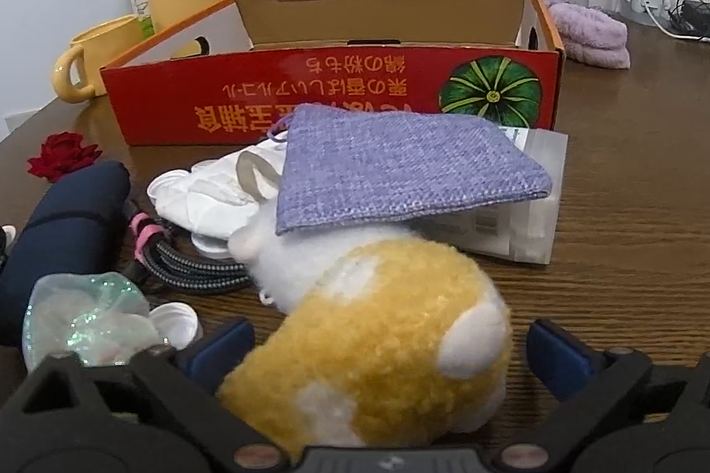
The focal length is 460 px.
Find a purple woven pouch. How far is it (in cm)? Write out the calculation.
Location: (405, 166)
Opposite edges: (282, 170), (523, 150)
Span in pixels = √((523 - 282)² + (170 - 150)²) = 242 px
Real span ≈ 9.9 cm
Depth = focal length × real span / span in pixels = 460 × 9.9 / 242 = 18.8 cm
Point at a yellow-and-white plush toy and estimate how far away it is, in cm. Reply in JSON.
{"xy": [374, 325], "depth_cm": 11.5}
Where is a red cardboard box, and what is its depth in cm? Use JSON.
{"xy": [332, 99], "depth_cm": 27.6}
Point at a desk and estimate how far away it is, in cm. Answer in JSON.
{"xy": [668, 234], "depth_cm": 21.5}
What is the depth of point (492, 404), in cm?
12.0
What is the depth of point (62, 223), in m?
0.204
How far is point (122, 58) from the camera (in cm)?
30.9
